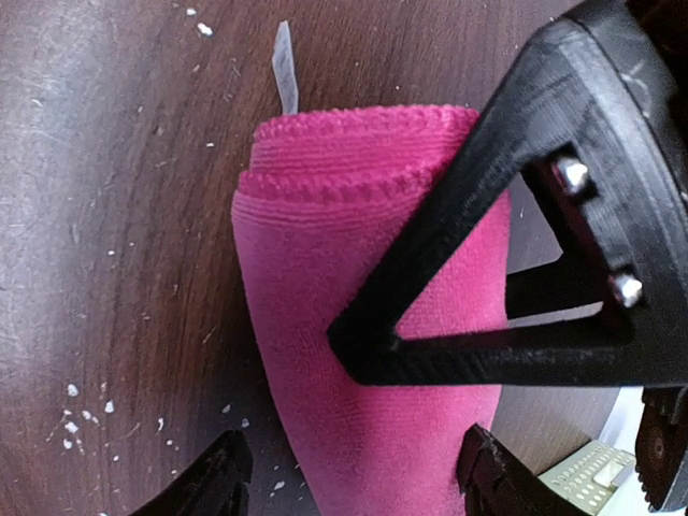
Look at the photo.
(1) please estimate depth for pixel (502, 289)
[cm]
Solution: Its depth is about 7.9 centimeters.
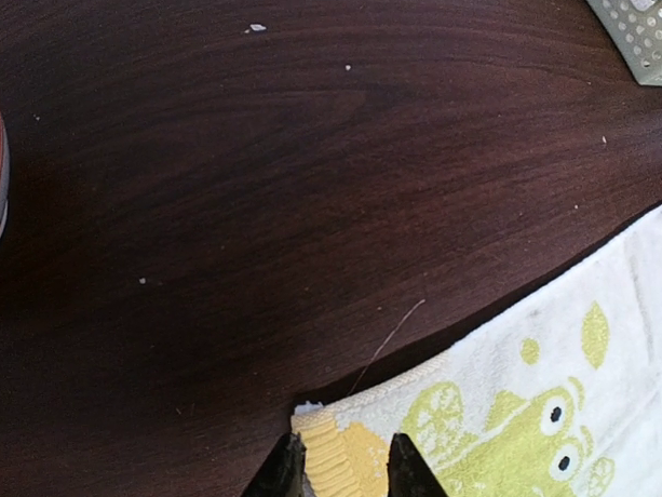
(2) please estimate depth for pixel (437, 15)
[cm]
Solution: Its depth is about 19.9 centimeters.
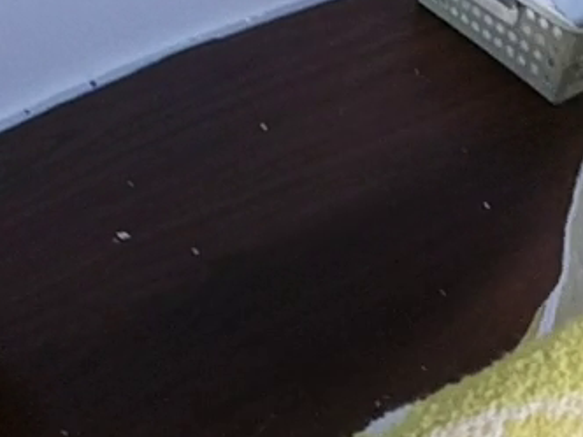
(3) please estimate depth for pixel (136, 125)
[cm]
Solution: Its depth is about 46.9 centimeters.
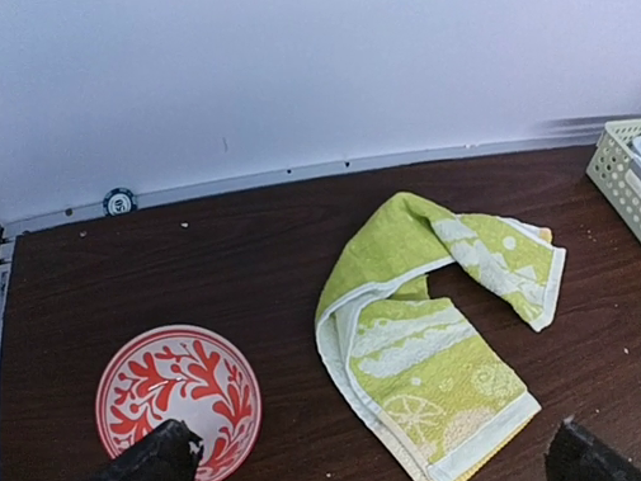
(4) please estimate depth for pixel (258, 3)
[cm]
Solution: Its depth is about 32.9 centimeters.
